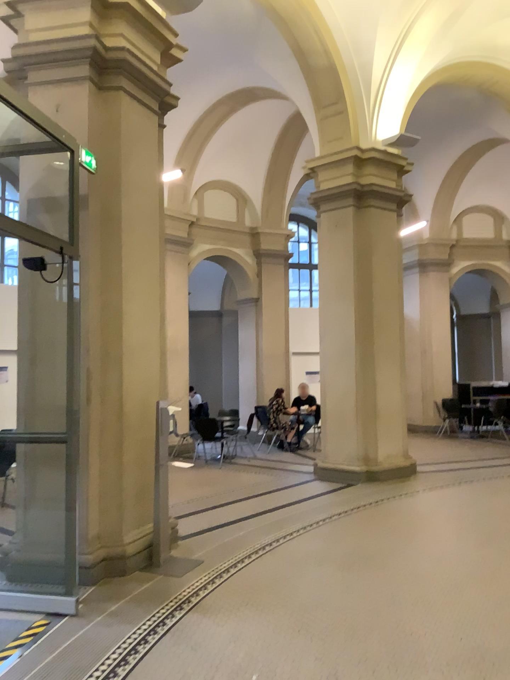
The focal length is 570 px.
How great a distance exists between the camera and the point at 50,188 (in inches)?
179

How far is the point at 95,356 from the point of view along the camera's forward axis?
4594 mm

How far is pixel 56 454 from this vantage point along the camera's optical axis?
4480 mm

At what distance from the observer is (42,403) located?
4.50 metres

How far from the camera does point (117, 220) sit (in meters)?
4.82

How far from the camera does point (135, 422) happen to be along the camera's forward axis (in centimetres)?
481

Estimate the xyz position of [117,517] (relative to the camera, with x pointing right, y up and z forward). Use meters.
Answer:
(-1.13, -1.46, 4.61)

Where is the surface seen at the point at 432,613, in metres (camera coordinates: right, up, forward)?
(1.14, -1.77, 3.65)

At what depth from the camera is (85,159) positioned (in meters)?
4.46

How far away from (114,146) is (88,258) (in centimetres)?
104

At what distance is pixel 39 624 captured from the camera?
3592mm

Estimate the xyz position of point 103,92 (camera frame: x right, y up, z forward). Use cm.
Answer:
(-126, 203, 470)

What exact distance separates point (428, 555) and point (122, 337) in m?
3.11

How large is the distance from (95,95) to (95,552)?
365cm

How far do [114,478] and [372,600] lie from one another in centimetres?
220

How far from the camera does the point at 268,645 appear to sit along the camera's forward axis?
3.26 m

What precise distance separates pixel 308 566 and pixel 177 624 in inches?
51.3
